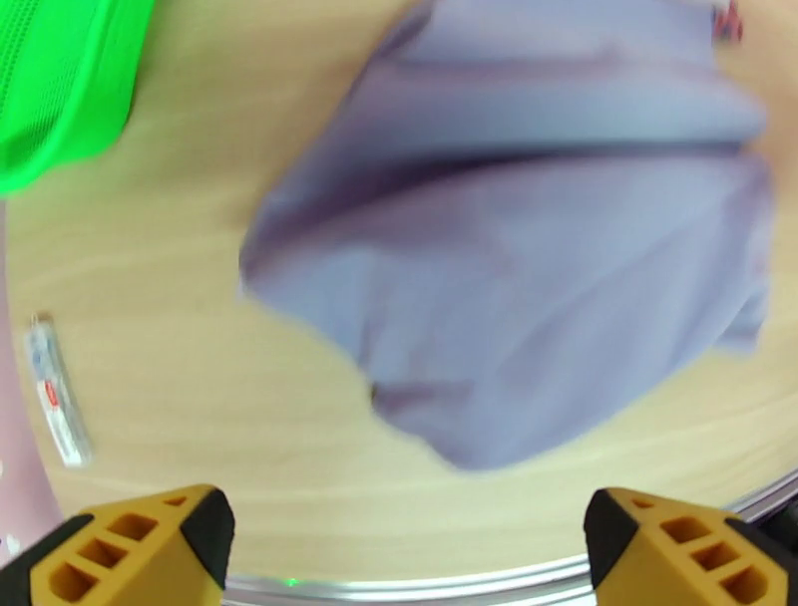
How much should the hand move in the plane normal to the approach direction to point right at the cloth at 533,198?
To line the gripper up with the cloth at 533,198 in its own frame, it should move 7.5 cm to the right and 3.6 cm up.

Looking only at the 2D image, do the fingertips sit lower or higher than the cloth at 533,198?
In the 2D image, the fingertips appear lower than the cloth at 533,198.

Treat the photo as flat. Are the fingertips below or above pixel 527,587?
In the photo, the fingertips are above pixel 527,587.

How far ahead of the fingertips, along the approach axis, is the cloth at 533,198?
18.0 cm forward.

